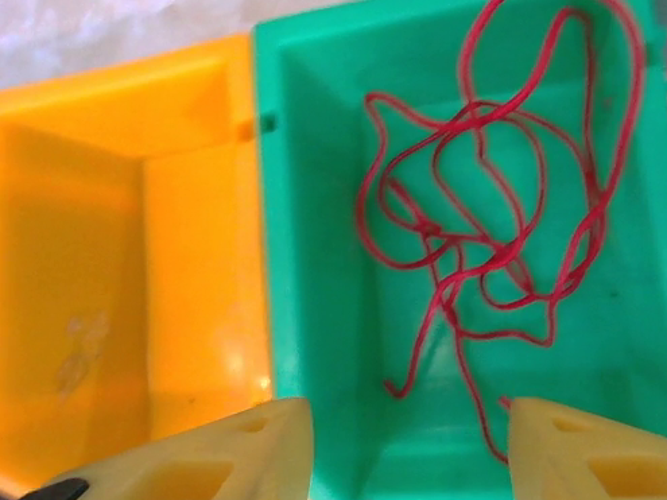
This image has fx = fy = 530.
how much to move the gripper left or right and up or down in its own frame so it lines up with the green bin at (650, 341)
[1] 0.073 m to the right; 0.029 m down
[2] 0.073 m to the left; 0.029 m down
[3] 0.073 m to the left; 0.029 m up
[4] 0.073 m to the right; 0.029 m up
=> [1] 0.073 m to the right; 0.029 m down
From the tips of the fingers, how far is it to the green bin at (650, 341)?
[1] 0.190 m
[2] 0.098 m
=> [2] 0.098 m
